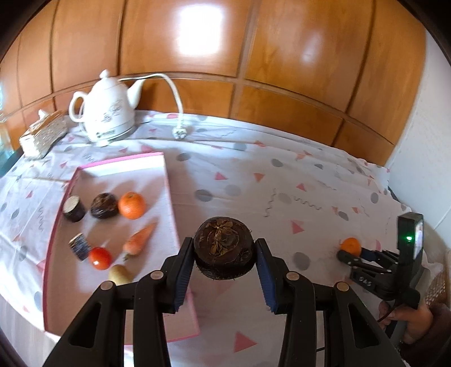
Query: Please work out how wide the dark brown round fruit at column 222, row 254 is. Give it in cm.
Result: Roughly 3.8cm.
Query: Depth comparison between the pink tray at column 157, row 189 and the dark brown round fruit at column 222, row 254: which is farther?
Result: The pink tray.
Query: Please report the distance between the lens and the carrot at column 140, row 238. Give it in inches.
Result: Roughly 7.6in.
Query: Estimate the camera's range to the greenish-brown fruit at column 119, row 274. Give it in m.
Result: Roughly 0.147m.
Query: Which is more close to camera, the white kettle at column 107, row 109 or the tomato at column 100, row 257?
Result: The tomato.
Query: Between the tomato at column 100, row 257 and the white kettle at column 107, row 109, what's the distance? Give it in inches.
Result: Roughly 13.8in.
